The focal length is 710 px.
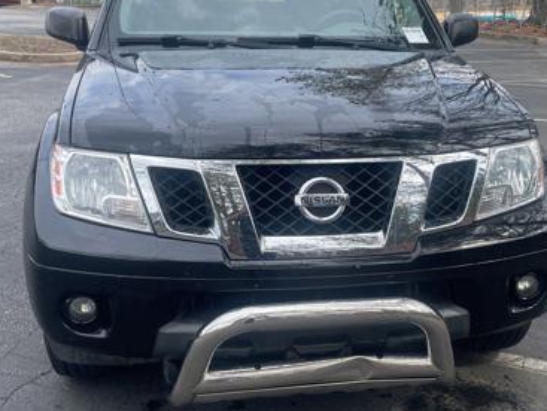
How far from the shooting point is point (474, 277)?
2330mm

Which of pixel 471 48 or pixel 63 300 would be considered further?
pixel 471 48

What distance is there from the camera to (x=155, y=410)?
9.09 ft

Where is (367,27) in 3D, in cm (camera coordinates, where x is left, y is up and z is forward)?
(-48, 91, 357)

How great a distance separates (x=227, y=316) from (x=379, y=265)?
496 millimetres

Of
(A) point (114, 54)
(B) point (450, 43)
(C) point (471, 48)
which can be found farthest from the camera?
(C) point (471, 48)

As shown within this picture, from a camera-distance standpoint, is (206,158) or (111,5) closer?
(206,158)

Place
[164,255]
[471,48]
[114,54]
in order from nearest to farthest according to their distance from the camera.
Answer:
[164,255]
[114,54]
[471,48]

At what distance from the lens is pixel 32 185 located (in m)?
2.52

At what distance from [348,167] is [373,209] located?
158mm

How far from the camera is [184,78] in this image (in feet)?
9.02

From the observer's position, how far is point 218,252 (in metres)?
2.20

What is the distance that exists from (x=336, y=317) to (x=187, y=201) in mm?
591

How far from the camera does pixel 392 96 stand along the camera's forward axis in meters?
2.60

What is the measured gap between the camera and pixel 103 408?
2786 mm

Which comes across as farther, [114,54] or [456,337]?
[114,54]

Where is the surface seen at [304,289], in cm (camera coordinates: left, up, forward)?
(-10, -26, 223)

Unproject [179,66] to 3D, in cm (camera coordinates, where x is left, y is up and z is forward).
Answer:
(38, 57, 291)

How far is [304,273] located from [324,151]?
391mm

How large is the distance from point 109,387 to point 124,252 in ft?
3.01

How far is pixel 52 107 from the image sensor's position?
8.88 m

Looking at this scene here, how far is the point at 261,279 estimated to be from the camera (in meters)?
2.20

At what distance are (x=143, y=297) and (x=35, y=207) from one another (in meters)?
0.50
